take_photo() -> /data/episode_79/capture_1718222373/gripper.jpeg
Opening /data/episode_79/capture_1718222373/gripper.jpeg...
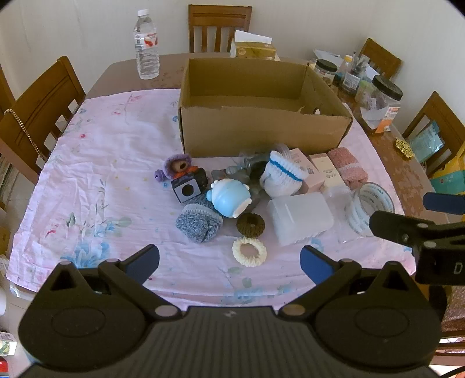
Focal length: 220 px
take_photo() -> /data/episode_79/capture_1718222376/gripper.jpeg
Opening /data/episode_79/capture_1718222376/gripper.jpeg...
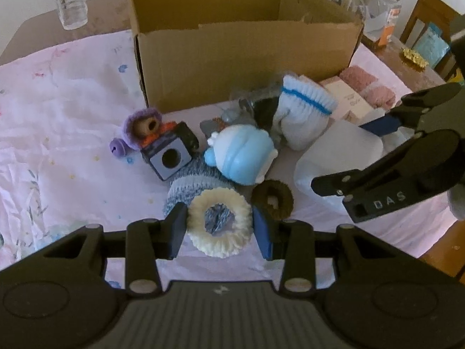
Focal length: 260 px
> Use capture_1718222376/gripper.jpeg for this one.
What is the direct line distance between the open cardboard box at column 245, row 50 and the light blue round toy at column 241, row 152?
I'd say 133mm.
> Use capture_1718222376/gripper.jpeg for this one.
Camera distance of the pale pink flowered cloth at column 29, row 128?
I'd say 278mm.
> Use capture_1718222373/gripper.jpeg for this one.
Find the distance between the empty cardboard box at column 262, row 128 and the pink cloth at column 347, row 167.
176mm or so.
